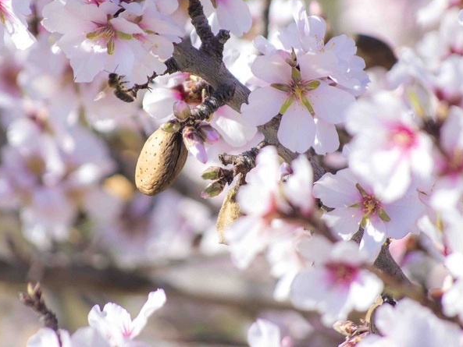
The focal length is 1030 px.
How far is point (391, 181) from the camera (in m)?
0.315
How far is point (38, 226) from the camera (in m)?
0.632
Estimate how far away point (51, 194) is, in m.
0.621
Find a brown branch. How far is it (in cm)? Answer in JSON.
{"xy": [65, 276], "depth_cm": 63.6}
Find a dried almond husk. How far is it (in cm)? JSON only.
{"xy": [160, 161], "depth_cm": 38.2}
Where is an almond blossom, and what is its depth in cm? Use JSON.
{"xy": [106, 32], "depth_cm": 37.1}
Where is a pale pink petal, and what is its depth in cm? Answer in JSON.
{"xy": [330, 103], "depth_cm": 37.4}
